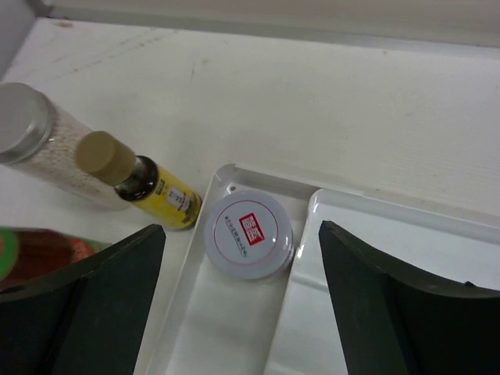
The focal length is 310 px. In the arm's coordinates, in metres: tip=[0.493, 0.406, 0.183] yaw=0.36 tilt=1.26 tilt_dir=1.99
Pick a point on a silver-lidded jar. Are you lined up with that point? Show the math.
Silver-lidded jar: at (41, 136)
Where the gripper would land if lowered straight down: (259, 252)
Gap right in the picture ≈ -0.146 m
Gap up in the picture ≈ 0.076 m
Picture right, in the arm's axes = (cos(yaw), sin(yaw)) = (cos(0.36), sin(0.36)) = (0.936, 0.352)
Picture up, in the arm's axes = (-sin(yaw), cos(yaw)) = (-0.352, 0.936)
Move = gap right × picture right + gap up × picture up = -0.146 × (0.936, 0.352) + 0.076 × (-0.352, 0.936) = (-0.163, 0.020) m
Target = tip + move = (0.493, 0.406) + (-0.163, 0.020) = (0.330, 0.426) m
Distance to move = √((-0.163)² + 0.020²) = 0.164 m
Lined up (within 0.02 m)? 0.164 ≥ 0.02, so no
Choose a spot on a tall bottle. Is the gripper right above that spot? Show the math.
Tall bottle: at (141, 183)
Where the gripper would land if lowered straight down: (259, 252)
Gap right in the picture ≈ -0.082 m
Gap up in the picture ≈ 0.049 m
Picture right, in the arm's axes = (cos(yaw), sin(yaw)) = (cos(0.36), sin(0.36)) = (0.936, 0.352)
Picture up, in the arm's axes = (-sin(yaw), cos(yaw)) = (-0.352, 0.936)
Move = gap right × picture right + gap up × picture up = -0.082 × (0.936, 0.352) + 0.049 × (-0.352, 0.936) = (-0.094, 0.017) m
Target = tip + move = (0.493, 0.406) + (-0.094, 0.017) = (0.399, 0.423) m
Distance to move = √((-0.094)² + 0.017²) = 0.096 m
Lined up (within 0.02 m)? 0.096 ≥ 0.02, so no
